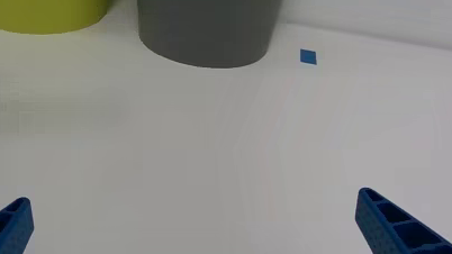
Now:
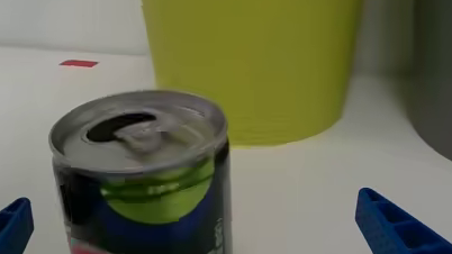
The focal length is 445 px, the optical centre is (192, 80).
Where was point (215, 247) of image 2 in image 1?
out of view
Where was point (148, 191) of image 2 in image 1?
out of view
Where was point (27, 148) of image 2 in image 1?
out of view
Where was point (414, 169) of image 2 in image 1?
[123, 50]
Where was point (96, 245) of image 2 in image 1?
out of view
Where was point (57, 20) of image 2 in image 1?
out of view
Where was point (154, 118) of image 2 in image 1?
out of view
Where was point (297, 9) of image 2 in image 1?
out of view
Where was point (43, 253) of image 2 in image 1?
out of view
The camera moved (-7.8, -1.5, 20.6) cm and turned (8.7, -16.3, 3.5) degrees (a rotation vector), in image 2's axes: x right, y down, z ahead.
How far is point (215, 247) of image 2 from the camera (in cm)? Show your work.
In image 1: out of view, so can't triangulate
Estimated depth ~ 12.6 cm
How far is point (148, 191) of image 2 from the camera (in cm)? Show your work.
In image 1: out of view, so can't triangulate
Estimated depth ~ 11.0 cm
